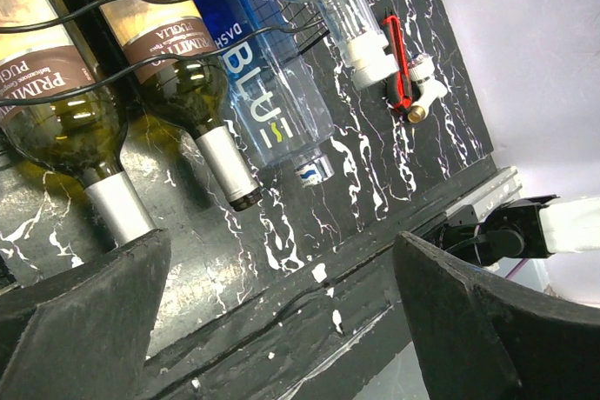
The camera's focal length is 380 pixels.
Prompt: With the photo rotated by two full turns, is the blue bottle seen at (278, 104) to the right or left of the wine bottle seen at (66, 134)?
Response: right

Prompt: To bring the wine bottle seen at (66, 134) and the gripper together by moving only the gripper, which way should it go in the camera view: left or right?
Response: left

